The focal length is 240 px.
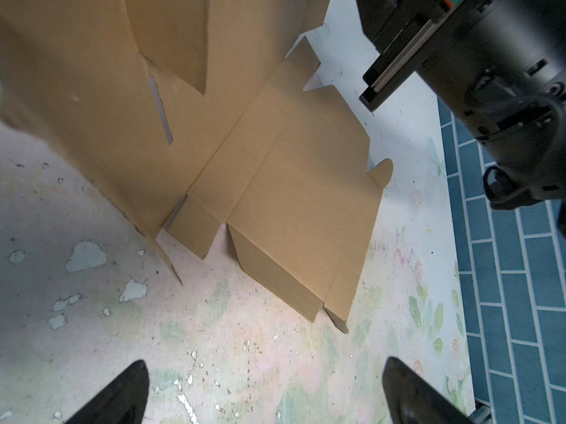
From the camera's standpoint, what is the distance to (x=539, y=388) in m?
0.46

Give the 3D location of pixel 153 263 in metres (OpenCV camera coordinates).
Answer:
(-0.096, 0.036, 0.167)

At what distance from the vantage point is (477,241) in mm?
569

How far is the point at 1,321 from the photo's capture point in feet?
0.38

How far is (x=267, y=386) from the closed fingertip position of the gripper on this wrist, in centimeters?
14.8

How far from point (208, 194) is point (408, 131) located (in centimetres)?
42.9

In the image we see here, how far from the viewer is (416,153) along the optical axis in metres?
0.49

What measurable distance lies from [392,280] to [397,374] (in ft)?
1.02

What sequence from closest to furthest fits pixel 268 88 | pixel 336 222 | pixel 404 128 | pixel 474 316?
pixel 268 88, pixel 336 222, pixel 404 128, pixel 474 316

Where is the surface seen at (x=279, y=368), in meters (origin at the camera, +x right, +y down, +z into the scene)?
(-0.004, 0.139, 0.216)

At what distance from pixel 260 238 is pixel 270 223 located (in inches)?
0.74

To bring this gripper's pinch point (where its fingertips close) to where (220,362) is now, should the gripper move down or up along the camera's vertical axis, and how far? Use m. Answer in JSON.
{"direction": "down", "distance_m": 0.057}

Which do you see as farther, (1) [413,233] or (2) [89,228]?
(1) [413,233]

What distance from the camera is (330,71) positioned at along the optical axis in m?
0.35

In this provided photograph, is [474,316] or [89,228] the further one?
[474,316]

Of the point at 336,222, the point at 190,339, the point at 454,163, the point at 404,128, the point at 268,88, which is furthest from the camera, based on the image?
the point at 454,163

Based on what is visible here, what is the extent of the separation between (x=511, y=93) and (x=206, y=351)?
23.2 centimetres

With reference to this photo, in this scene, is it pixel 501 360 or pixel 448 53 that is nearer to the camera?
pixel 448 53

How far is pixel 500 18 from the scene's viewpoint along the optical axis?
0.374 feet

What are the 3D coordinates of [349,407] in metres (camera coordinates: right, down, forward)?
(0.075, 0.209, 0.263)

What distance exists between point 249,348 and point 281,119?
0.22 meters

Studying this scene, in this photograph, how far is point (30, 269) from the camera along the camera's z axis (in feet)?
0.41

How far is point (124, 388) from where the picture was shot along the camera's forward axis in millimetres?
69

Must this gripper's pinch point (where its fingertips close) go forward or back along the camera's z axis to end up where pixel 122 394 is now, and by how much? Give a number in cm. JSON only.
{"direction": "back", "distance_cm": 2.2}

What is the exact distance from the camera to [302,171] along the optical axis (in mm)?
279

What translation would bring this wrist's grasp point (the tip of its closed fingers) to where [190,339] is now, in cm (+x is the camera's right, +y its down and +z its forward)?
(-6.3, 3.4, 8.3)

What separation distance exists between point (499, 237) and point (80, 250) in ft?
2.33
